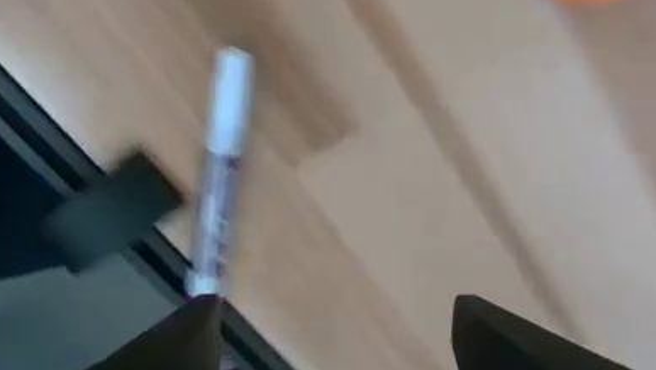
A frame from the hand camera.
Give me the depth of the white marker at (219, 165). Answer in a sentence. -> That's 0.172 meters.
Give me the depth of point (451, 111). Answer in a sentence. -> That's 0.159 meters.
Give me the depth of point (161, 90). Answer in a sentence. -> That's 0.163 meters.
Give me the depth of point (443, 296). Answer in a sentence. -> That's 0.193 meters.
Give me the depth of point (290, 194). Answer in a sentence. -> That's 0.178 meters.
